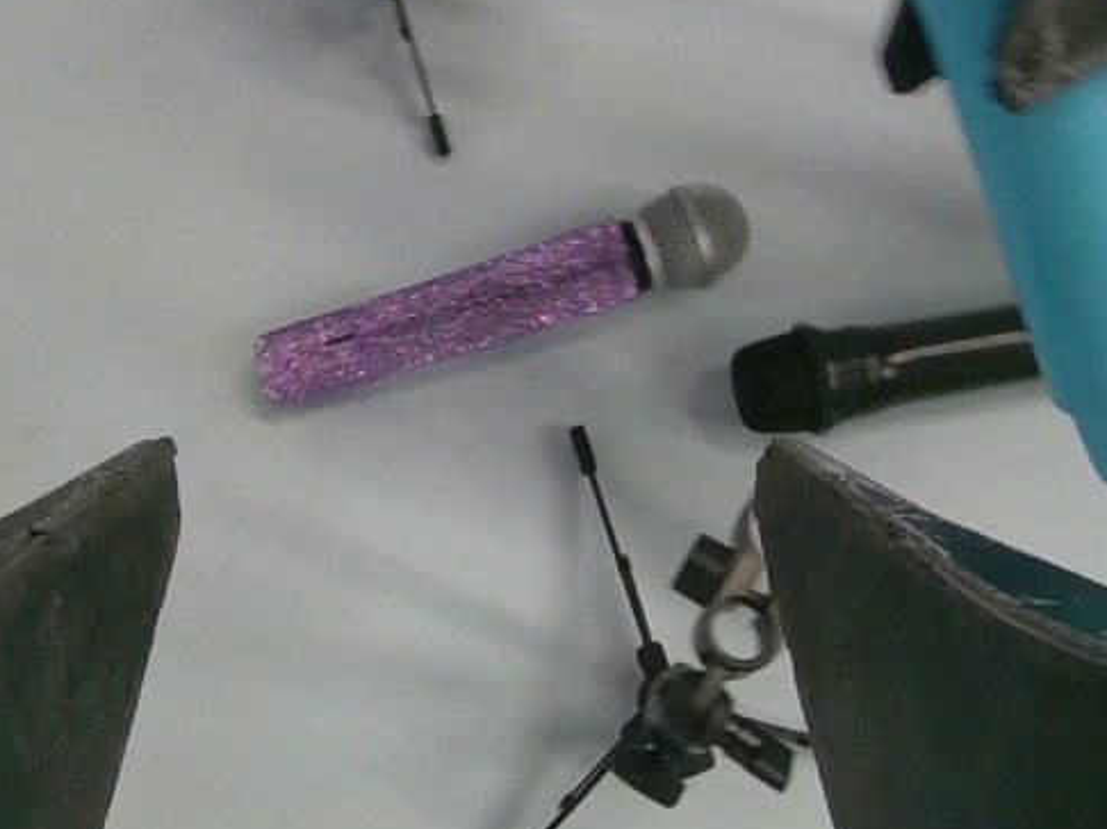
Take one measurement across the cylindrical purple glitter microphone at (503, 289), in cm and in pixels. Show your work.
Real size ≈ 23.6 cm
Edge pixels: (257, 360), (746, 221)
Size in pixels = sqrt((746 - 257)^2 + (360 - 221)^2) = 508 px
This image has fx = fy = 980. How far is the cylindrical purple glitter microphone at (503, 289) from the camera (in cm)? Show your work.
Distance = focal length * real size / size in pixels = 980 * 23.6 / 508 = 45.5 cm
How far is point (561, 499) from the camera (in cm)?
45.7
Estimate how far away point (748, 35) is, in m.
0.53
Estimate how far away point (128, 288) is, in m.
0.53
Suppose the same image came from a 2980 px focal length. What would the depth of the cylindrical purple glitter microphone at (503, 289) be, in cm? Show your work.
Distance = focal length * real size / size in pixels = 2980 * 23.6 / 508 = 138.4 cm
